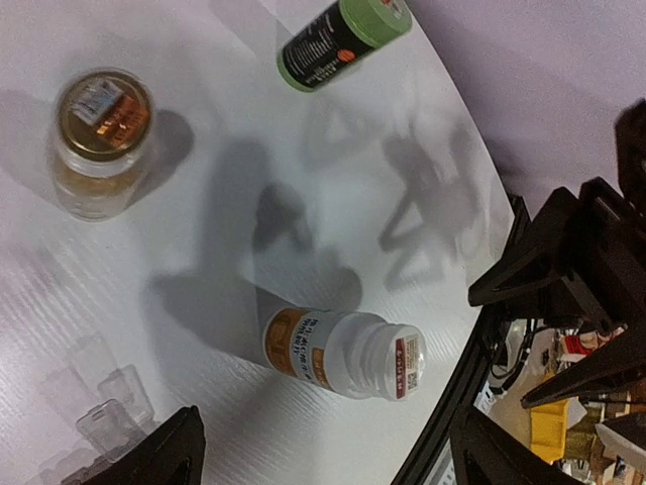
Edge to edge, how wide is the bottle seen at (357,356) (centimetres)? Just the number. 4.3
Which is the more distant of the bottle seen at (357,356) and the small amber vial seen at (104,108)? bottle
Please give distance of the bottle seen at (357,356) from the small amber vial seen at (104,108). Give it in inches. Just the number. 5.9
